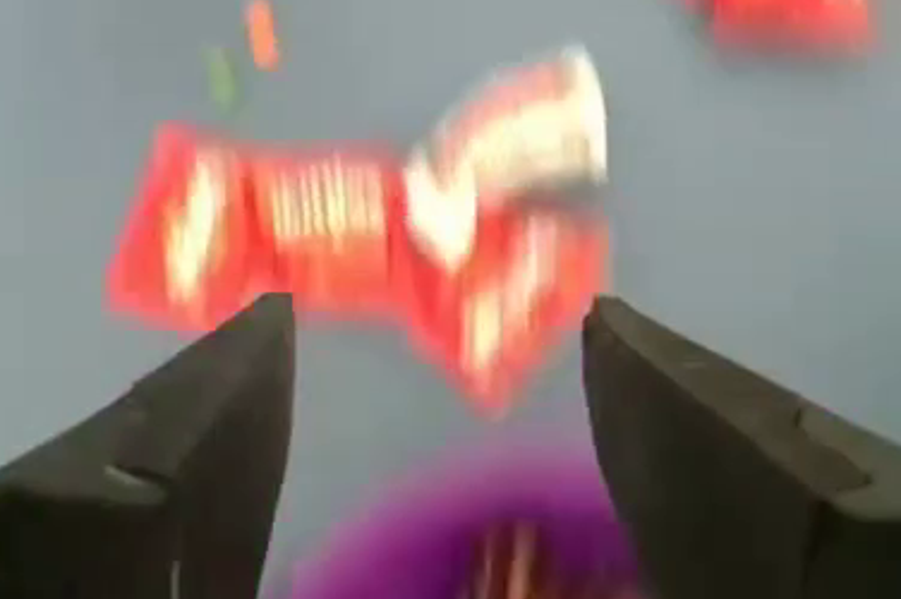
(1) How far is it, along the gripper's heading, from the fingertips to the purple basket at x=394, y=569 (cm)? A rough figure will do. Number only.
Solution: 15
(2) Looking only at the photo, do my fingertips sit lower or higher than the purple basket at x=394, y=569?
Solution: higher
